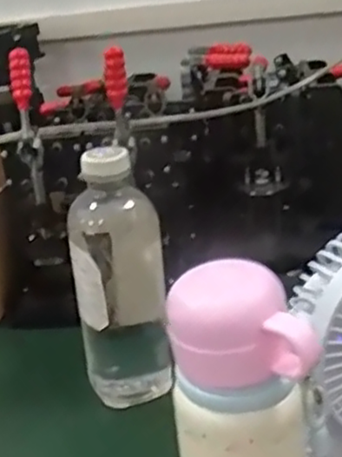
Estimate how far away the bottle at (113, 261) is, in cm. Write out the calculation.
Endpoints: (105, 146), (133, 406)
Actual span ≈ 23.4 cm
Span in the image = √((133 - 105)² + (406 - 146)²) = 262 px
Focal length ≈ 650 px
Distance from the camera = focal length · actual span / span in the image = 650 · 23.4 / 262 = 58.1 cm
